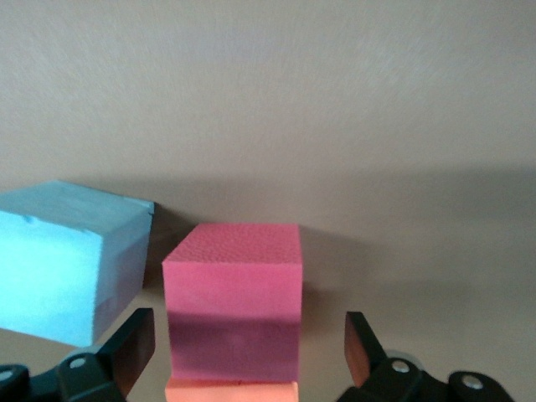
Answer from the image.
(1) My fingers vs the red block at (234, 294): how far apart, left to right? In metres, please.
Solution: 0.004 m to the left.
